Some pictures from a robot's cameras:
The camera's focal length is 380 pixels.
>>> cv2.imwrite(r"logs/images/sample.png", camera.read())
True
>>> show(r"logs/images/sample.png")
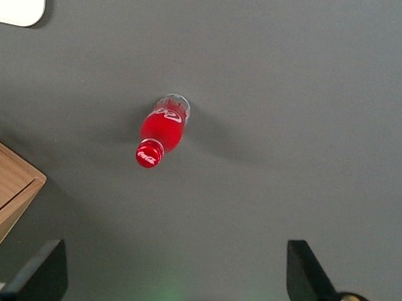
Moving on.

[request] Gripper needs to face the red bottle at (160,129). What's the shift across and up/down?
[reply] 0.034 meters left, then 0.003 meters up
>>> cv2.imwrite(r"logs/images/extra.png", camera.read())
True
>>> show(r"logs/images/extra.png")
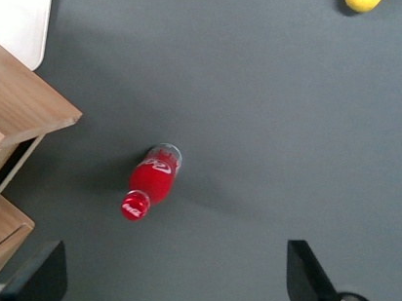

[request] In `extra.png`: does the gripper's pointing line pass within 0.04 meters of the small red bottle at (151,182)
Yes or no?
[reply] no
